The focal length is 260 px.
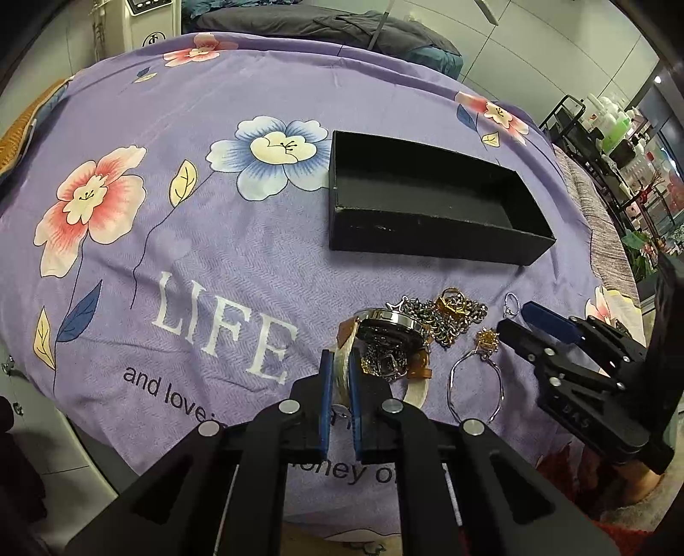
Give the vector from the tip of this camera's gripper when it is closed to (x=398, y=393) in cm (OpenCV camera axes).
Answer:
(3.3, 2.5, 1.0)

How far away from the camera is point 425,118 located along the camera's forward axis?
0.30 m

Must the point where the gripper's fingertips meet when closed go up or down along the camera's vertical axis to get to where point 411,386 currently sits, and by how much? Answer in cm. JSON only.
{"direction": "down", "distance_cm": 1.9}

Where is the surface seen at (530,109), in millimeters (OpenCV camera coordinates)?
(948, -905, 815)

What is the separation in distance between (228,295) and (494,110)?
52.0cm

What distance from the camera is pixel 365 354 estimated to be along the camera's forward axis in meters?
0.13

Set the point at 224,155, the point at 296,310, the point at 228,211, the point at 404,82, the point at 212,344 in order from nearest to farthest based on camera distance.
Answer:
the point at 212,344 < the point at 296,310 < the point at 228,211 < the point at 224,155 < the point at 404,82

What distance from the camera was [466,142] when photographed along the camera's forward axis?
29.0 centimetres

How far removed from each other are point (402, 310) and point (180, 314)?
0.14m

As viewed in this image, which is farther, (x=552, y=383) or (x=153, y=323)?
(x=153, y=323)

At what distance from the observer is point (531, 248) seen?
0.593 feet

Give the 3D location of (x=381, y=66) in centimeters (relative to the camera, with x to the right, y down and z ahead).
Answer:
(7.3, -40.6, 34.3)

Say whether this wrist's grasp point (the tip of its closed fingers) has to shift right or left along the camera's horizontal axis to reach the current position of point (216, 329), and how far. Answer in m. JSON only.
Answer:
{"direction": "left", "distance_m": 0.071}

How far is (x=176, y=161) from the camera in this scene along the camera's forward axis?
0.19 metres

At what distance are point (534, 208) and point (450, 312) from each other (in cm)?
14.6

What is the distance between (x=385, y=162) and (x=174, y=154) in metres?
0.21

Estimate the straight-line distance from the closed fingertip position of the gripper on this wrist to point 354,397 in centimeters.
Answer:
4.5

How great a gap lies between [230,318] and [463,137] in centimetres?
36.3

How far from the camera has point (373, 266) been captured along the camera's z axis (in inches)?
7.20

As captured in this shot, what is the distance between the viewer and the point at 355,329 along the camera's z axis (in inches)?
4.57

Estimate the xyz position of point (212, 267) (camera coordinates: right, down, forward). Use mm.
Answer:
(-83, -14, 153)

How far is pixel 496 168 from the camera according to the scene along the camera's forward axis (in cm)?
21.1

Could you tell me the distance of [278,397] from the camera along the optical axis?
0.434ft

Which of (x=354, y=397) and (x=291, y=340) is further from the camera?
(x=291, y=340)

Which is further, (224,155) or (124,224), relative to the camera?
(224,155)

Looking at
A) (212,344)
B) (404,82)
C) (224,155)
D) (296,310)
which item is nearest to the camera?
(212,344)

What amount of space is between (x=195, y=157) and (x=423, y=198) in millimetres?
220
